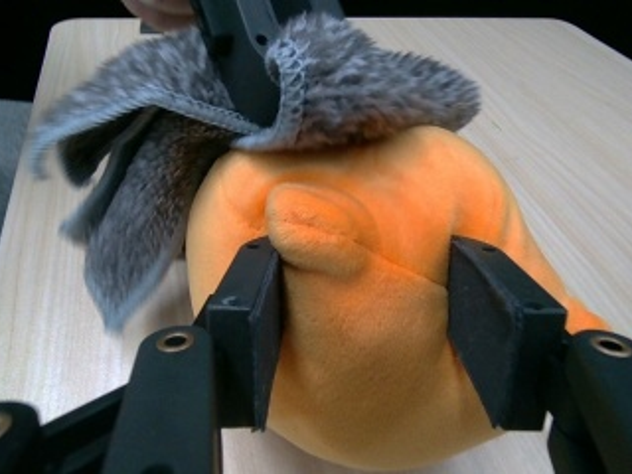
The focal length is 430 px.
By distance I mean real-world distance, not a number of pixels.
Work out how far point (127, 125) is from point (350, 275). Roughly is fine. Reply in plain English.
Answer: It comes to 8 centimetres.
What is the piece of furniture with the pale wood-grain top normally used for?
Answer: It is normally used as a flat surface for putting things on or working at.
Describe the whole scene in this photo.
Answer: A rounded, soft orange object that looks like a plush toy sits between two black gripper jaws above a light wood-grain tabletop. Behind it, another black tool holds a fuzzy grey cloth, and part of a hand shows at the top edge. The background beyond the table is dark.
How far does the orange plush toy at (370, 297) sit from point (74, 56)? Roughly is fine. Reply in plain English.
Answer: Approximately 38 centimetres.
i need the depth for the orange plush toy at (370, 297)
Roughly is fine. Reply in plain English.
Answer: About 9 centimetres.
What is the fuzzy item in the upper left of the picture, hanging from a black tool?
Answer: A grey fuzzy cloth
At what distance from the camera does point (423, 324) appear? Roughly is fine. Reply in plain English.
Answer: Looks like 9 centimetres.
